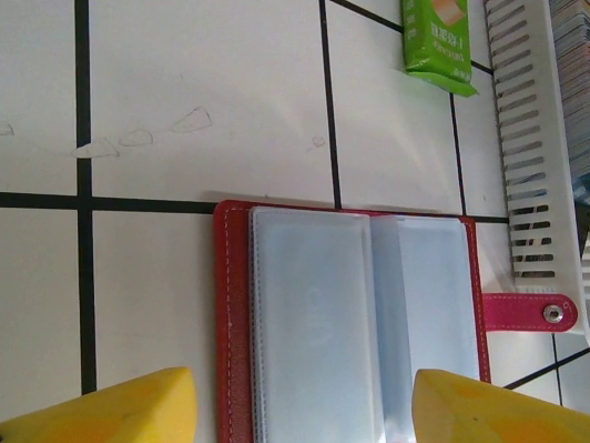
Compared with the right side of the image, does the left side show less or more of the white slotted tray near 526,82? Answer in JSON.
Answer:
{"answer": "less"}
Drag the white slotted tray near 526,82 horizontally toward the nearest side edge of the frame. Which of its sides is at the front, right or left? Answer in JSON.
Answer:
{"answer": "right"}
